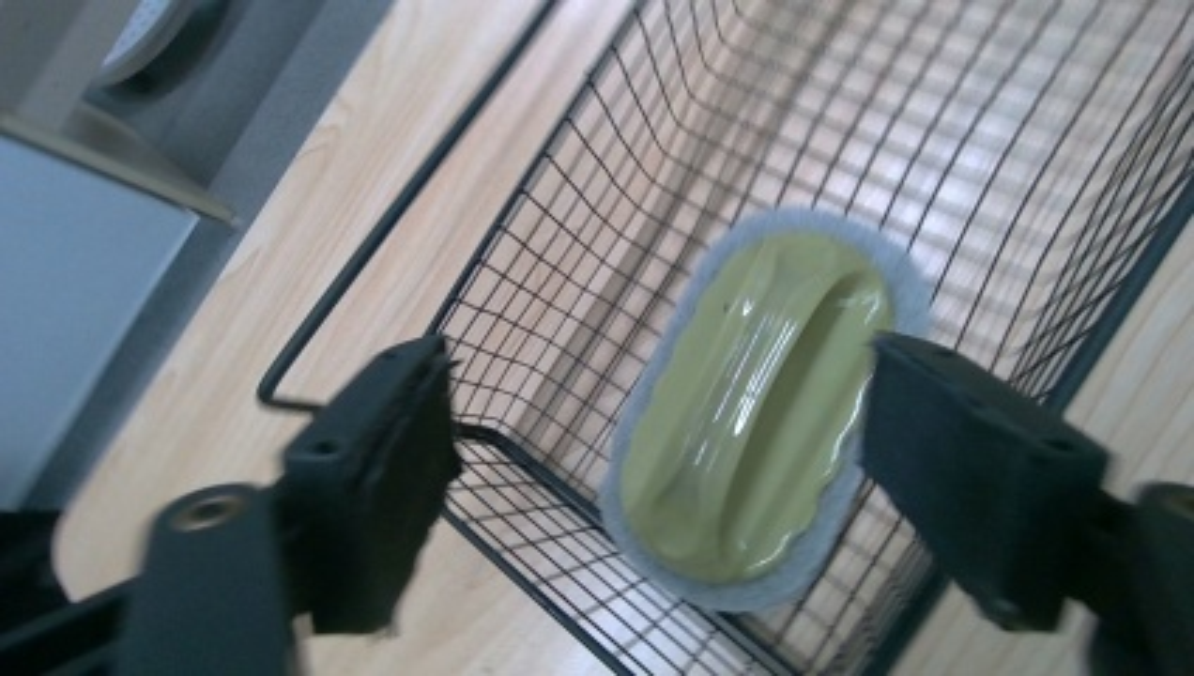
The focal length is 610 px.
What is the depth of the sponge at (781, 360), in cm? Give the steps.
Physical size ~ 13.2 cm
Edges: (676, 593), (845, 221)
Size in pixels = sqrt((845 - 676)**2 + (593 - 221)**2) = 409 px
Distance = focal length * physical size / size in pixels = 610 * 13.2 / 409 = 19.7 cm
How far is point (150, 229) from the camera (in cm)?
118.7
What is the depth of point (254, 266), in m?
0.346
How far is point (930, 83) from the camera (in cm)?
22.4
